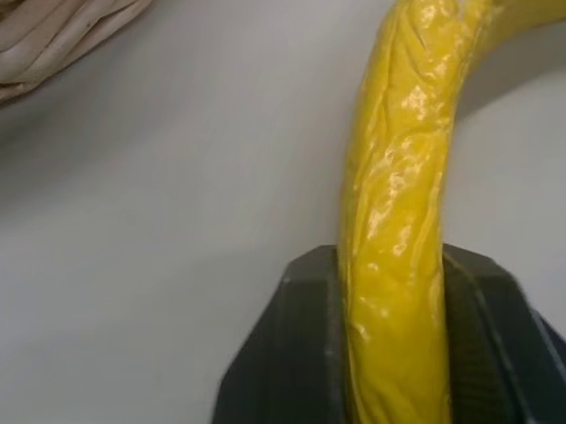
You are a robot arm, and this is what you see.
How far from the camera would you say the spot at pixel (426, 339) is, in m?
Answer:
0.074
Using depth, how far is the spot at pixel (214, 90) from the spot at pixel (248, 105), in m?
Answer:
0.011
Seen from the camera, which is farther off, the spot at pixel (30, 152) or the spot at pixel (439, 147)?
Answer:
spot at pixel (30, 152)
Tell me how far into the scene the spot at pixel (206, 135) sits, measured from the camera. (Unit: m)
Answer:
0.142
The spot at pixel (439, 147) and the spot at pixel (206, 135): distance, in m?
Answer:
0.072
